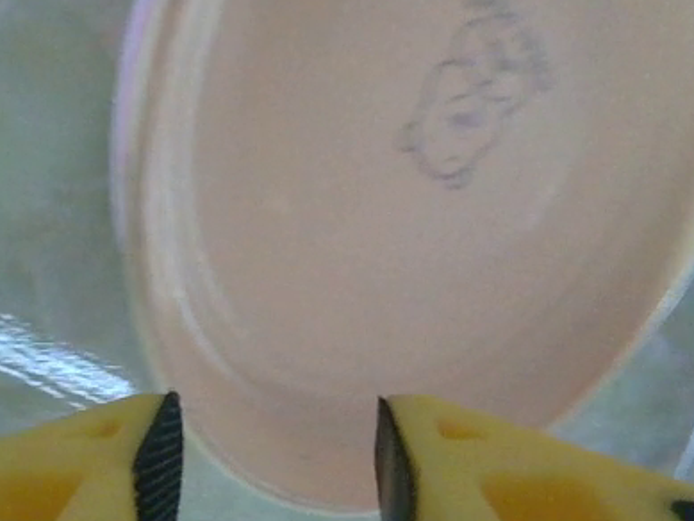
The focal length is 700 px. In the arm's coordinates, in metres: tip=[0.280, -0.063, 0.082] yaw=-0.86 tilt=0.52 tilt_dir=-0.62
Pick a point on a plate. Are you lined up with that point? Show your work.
Plate: pixel (468, 13)
Where the gripper would land: (122, 189)
Error right in the image ≈ 0.093 m
Error up in the image ≈ 0.031 m
Image right, in the arm's axes = (cos(yaw), sin(yaw)) = (cos(-0.86), sin(-0.86)) = (0.652, -0.758)
Image up, in the arm's axes = (-sin(yaw), cos(yaw)) = (0.758, 0.652)
Move = error right · image right + error up · image up = 0.093 · (0.652, -0.758) + 0.031 · (0.758, 0.652) = (0.084, -0.050) m
New position = tip + move = (0.280, -0.063) + (0.084, -0.050) = (0.364, -0.113) m
Distance to move = √(0.084² + (-0.050)²) = 0.098 m
Lined up (within 0.02 m)? 0.098 ≥ 0.02, so no
